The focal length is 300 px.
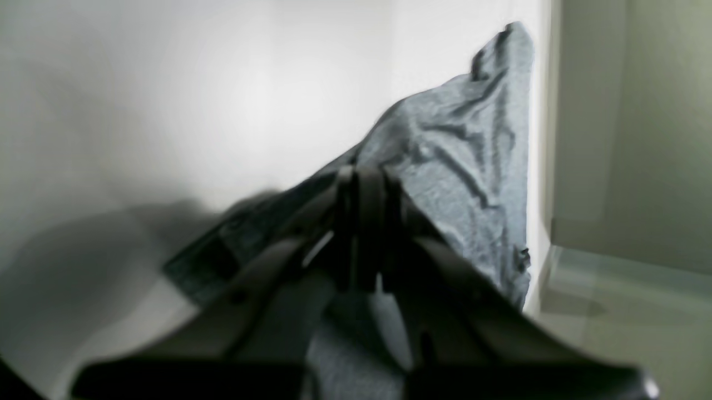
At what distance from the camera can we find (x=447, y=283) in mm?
67

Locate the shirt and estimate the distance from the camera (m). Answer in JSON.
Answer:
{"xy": [473, 144], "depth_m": 0.356}

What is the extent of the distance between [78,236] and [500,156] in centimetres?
42.4

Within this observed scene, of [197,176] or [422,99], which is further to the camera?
[422,99]

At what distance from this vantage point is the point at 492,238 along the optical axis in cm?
43.9

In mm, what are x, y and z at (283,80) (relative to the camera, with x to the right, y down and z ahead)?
(-45, -71, 174)

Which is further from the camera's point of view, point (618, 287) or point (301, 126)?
point (618, 287)

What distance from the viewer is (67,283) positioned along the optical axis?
0.115 meters

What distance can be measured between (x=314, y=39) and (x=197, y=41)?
0.071 metres

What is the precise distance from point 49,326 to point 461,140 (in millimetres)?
339

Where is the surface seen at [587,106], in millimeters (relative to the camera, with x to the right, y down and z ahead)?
(438, -188, 580)

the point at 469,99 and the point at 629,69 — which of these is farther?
the point at 629,69

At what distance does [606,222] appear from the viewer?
661 millimetres

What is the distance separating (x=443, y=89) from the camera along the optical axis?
300 millimetres

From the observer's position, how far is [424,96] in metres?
0.275

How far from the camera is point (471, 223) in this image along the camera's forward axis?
38.5 centimetres

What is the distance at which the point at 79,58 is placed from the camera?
0.110 meters

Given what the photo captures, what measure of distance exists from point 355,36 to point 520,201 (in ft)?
1.406

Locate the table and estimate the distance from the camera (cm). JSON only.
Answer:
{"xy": [195, 83], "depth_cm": 14.0}
